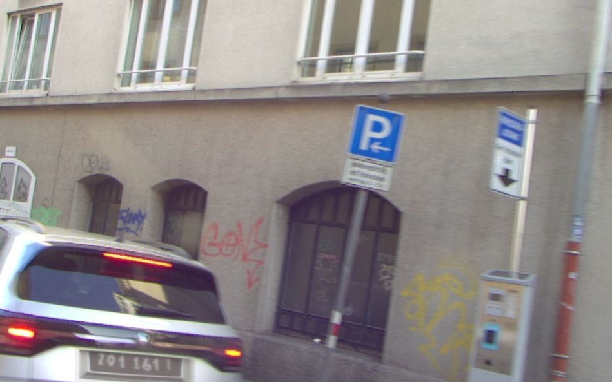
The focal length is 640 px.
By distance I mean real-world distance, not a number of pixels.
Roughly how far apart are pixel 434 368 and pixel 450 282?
0.87m

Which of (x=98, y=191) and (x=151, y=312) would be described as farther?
(x=98, y=191)

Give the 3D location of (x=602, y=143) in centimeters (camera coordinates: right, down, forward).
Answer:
(275, -42, 617)

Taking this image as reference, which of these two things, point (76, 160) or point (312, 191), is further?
point (76, 160)

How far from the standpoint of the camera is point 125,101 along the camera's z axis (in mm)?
9597

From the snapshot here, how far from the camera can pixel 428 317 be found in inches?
264

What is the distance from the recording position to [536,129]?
21.2ft

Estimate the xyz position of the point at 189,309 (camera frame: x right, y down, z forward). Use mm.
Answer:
(-700, 686, 3754)

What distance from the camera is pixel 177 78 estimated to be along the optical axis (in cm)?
970

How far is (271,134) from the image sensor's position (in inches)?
322

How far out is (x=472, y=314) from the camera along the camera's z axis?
649 centimetres

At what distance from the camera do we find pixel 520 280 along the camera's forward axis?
605 cm

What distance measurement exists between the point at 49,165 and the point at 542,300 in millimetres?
8024

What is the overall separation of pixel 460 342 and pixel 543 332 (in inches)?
31.4

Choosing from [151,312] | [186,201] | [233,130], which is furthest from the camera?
[186,201]

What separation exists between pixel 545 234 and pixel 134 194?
5.76 metres

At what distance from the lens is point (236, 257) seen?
26.8 ft

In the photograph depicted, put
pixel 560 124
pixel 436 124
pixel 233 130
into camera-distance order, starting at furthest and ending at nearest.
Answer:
1. pixel 233 130
2. pixel 436 124
3. pixel 560 124

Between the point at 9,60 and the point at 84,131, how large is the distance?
3002 mm

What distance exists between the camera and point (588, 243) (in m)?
6.06

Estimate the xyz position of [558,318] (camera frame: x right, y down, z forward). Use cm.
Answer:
(236, 116, 606)

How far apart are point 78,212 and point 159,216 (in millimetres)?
1711
